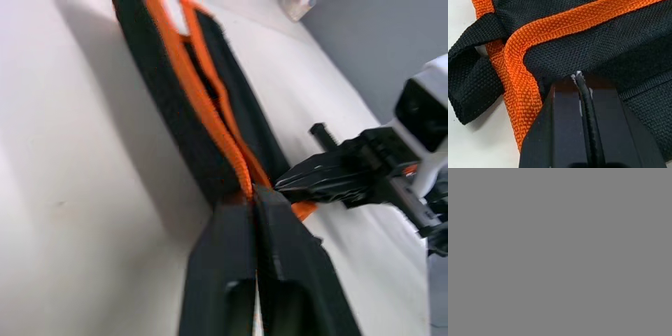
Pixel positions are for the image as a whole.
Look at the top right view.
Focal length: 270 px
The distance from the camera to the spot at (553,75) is 102 millimeters.
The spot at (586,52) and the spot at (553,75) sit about 16 millimeters from each other.
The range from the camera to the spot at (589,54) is 104 millimeters.
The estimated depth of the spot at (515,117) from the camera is 99 millimeters.
